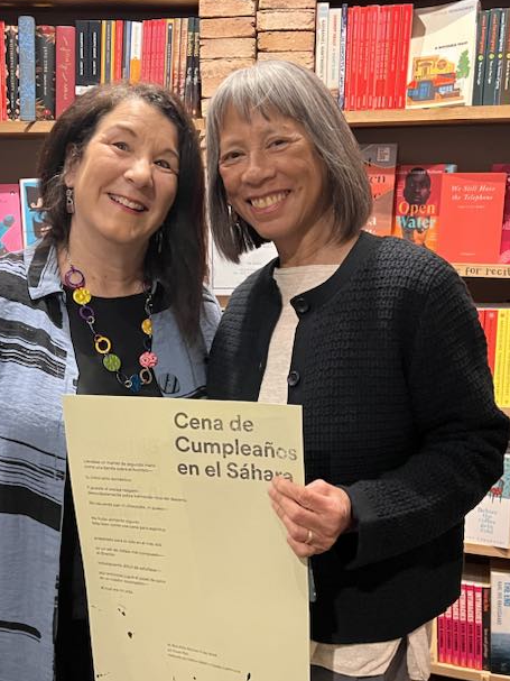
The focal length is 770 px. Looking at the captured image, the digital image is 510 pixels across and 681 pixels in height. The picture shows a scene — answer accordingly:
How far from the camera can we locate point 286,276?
3.92 ft

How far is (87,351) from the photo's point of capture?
4.06ft

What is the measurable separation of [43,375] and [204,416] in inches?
12.6

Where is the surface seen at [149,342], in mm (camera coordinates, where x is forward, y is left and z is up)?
(1294, 179, -5)

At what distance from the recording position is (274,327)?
1.18 meters

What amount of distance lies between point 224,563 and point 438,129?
1.67 m

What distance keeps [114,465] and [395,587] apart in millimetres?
445

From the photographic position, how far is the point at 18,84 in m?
2.06

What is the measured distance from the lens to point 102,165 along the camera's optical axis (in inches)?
48.2

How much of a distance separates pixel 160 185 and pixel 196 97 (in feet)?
3.08

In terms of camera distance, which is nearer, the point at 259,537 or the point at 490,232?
the point at 259,537

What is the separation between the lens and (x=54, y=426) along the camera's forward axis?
115 centimetres

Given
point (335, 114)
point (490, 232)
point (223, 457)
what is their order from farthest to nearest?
point (490, 232)
point (335, 114)
point (223, 457)

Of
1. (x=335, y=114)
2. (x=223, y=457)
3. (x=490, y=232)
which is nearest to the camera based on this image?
(x=223, y=457)

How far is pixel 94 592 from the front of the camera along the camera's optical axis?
3.75ft

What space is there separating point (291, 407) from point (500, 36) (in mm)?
1456

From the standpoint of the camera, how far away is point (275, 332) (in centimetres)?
117

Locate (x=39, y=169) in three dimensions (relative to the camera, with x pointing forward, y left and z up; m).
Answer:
(1.35, 0.38, 0.30)

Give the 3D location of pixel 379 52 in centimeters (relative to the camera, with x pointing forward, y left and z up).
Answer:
(206, -31, 73)

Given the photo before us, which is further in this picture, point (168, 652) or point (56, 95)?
point (56, 95)

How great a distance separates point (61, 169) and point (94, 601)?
2.40ft

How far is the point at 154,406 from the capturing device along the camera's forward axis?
1025mm

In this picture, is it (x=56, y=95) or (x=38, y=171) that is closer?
(x=38, y=171)
